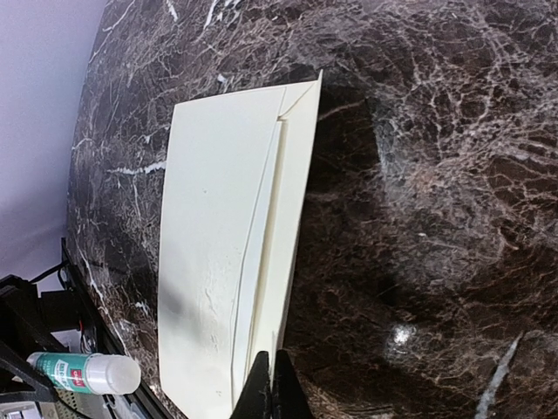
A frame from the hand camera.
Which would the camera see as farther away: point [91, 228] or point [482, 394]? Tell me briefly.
Point [91, 228].

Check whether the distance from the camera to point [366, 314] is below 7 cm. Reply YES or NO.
NO

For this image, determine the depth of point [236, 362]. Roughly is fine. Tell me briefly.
Point [236, 362] sits about 14 cm away.

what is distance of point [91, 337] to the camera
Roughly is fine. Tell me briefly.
Roughly 34 cm from the viewpoint.

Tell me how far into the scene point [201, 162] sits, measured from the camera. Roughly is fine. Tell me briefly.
It's about 16 cm away.

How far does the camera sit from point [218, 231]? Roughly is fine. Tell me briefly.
I'd say 15 cm.

